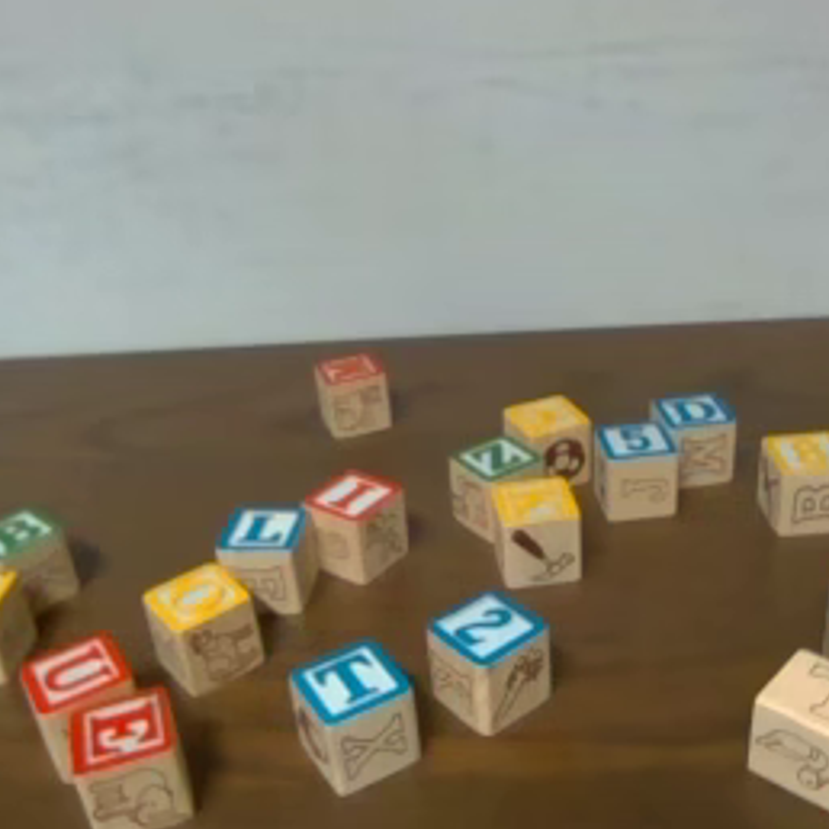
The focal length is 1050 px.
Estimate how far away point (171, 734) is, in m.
0.309
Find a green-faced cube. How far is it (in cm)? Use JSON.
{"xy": [20, 541], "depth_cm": 40.7}
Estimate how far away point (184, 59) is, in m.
0.552
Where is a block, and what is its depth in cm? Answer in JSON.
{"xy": [348, 692], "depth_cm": 31.8}
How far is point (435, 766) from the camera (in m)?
0.331
